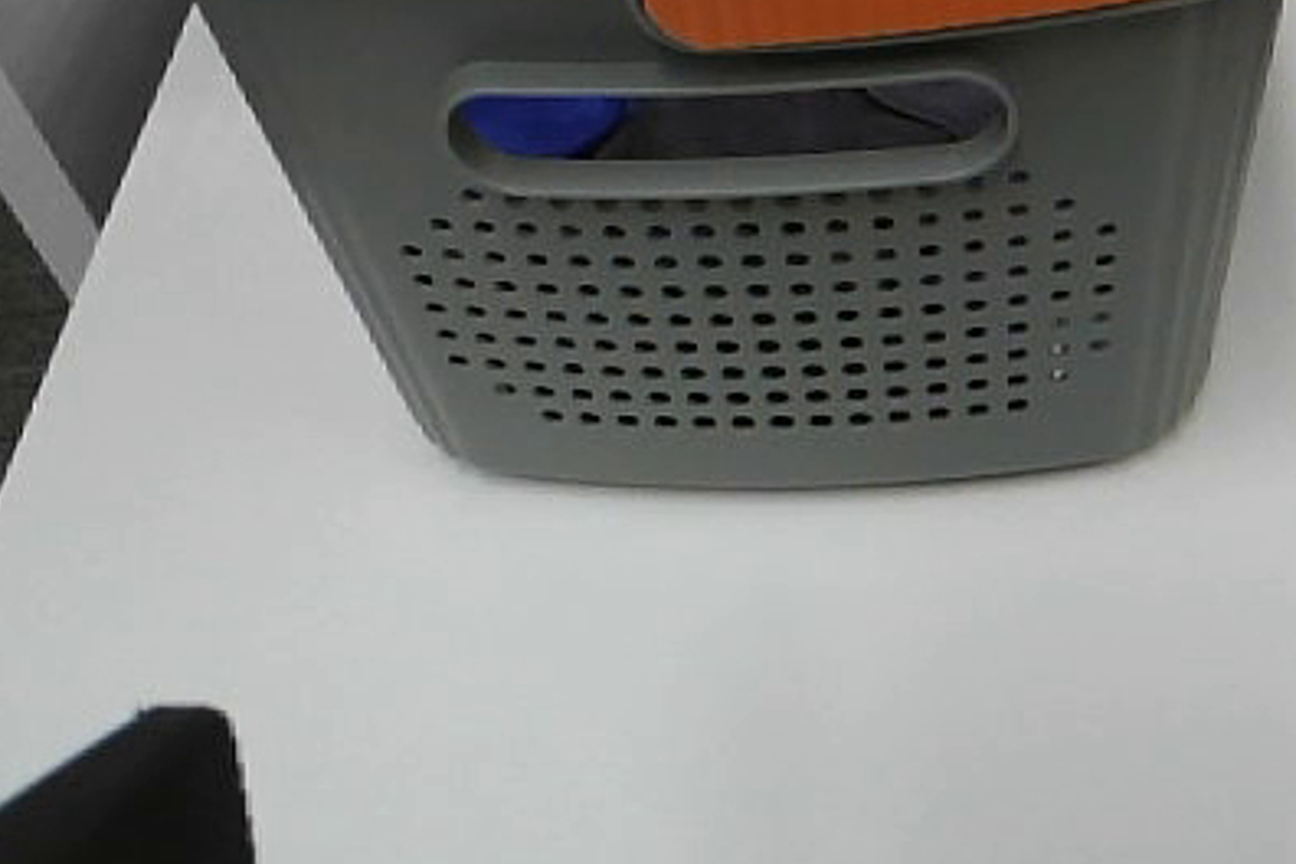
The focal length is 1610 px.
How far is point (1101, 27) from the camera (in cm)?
32.3
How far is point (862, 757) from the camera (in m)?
0.398
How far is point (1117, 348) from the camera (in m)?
0.407
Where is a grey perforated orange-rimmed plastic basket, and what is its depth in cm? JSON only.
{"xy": [986, 302], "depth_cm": 38.8}
